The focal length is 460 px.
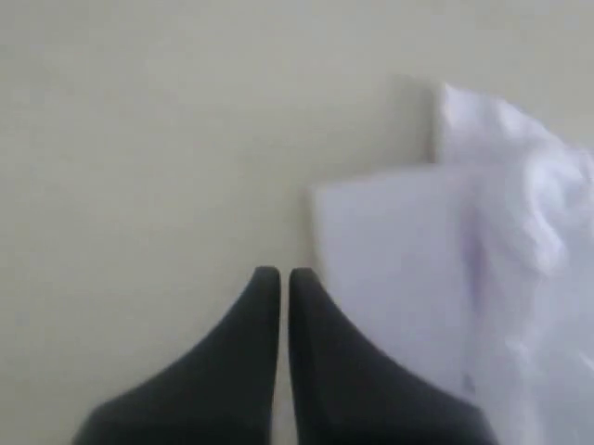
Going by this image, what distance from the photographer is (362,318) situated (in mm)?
271

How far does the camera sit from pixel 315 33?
29.3cm

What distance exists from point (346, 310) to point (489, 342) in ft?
0.385

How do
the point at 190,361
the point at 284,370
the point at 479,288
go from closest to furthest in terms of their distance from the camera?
the point at 190,361, the point at 284,370, the point at 479,288

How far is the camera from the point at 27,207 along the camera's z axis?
20.5 centimetres

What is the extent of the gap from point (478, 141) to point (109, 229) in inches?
10.26

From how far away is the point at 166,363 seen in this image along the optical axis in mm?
219

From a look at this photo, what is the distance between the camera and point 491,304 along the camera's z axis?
32.0 centimetres

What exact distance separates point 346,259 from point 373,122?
0.092m

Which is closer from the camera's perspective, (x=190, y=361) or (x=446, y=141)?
(x=190, y=361)

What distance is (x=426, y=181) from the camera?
1.019 ft

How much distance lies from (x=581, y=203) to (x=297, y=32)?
0.768 ft

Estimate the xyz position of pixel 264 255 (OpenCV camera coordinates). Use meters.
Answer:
(-0.017, 0.029, 0.249)

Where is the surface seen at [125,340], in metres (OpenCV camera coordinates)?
(-0.078, 0.064, 0.212)

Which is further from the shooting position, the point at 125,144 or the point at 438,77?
the point at 438,77

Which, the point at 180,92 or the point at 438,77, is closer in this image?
the point at 180,92

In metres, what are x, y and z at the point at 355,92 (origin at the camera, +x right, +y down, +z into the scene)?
(0.039, -0.071, 0.297)

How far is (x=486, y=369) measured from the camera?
31.0cm

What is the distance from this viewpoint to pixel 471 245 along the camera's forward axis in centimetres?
32.0

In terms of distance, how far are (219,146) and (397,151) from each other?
122 millimetres

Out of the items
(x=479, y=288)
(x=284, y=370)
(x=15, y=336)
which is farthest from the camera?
(x=479, y=288)

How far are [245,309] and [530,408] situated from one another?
317 millimetres

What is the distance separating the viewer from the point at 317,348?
0.254 feet
